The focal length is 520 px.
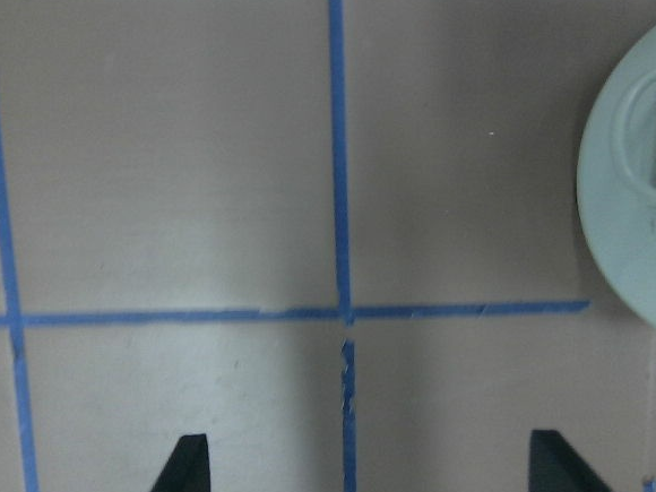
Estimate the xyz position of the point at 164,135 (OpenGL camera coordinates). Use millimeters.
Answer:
(-114, 78, -368)

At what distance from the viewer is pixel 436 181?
381 mm

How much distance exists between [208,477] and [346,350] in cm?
24.8

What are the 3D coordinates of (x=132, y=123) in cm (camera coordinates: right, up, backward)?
(-13.6, 8.5, -36.6)

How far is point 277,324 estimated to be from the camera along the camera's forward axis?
0.385 m

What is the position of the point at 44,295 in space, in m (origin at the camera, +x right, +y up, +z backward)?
(-0.203, -0.036, -0.374)

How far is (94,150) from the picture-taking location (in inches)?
14.44

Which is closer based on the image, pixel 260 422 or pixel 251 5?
pixel 251 5

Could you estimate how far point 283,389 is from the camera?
1.280 feet

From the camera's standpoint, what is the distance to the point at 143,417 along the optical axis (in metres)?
0.387

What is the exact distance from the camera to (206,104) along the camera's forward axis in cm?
36.8

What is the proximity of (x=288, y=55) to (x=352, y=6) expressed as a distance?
0.055m

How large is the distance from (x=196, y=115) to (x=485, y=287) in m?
0.244

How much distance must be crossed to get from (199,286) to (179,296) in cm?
1.7

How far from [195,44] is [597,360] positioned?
1.234 feet

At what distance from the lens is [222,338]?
38.4 centimetres

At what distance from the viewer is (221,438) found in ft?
1.284

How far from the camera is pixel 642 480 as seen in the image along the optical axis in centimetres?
41.4

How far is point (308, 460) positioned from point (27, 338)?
0.225 meters

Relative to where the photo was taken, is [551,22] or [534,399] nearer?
[551,22]
